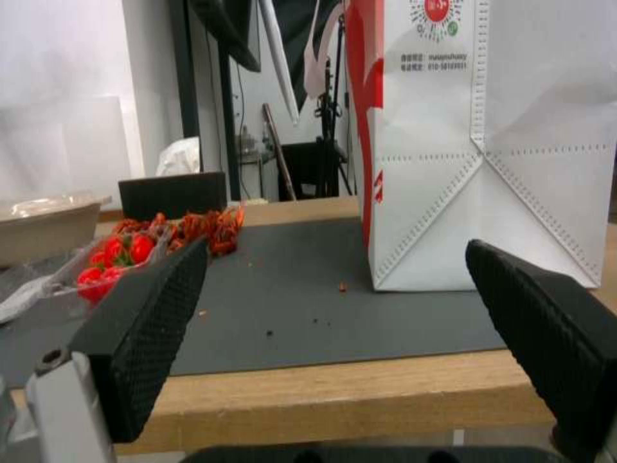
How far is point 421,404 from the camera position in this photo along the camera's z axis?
18.8 centimetres

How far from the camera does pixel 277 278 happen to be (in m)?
0.36

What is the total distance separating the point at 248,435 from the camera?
7.64 inches

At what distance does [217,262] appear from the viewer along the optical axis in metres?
0.43

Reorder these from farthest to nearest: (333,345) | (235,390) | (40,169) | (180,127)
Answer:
(180,127), (40,169), (333,345), (235,390)

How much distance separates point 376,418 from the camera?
190 mm

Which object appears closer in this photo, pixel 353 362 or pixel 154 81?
pixel 353 362

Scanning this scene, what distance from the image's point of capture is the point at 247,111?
2.83m

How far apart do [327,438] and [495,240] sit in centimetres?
20.4

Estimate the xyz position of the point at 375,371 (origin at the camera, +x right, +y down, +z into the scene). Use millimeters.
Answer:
(44, 70, 209)

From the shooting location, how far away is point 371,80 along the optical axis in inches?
11.18

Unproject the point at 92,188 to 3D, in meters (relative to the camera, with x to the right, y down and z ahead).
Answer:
(-0.562, -0.087, 0.807)

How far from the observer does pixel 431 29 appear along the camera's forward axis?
262mm

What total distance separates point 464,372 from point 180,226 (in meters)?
0.49

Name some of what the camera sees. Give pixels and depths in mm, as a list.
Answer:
- mat (309, 309): 291 mm
- takeout bag (489, 167): 276 mm

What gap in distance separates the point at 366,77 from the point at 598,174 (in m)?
0.21

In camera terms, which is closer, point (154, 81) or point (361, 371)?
point (361, 371)

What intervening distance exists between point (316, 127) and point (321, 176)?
25.01 inches
